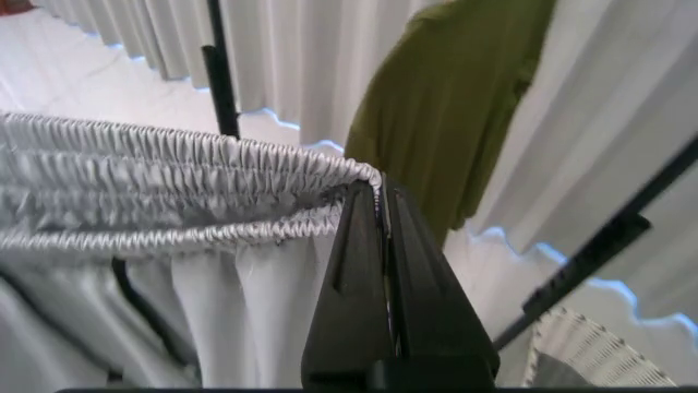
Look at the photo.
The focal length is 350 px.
Input: Along the optical axis, what's the offset from the point at (x=663, y=280) to the point at (x=289, y=45) (metres)?
Output: Approx. 0.30 metres
Input: How far does the point at (x=109, y=67) lie from the point of view of this shot (metres)?
Output: Approx. 1.96 metres
Input: How much depth separates the point at (x=651, y=105) from the point at (x=298, y=35) (metres)?
Output: Approx. 0.39 metres
Input: Range to the point at (x=565, y=57) (metres)?
Output: Approx. 0.89 metres
Input: Along the viewing direction, how far away is the point at (x=119, y=44) (metres)?
Output: Approx. 2.08 metres
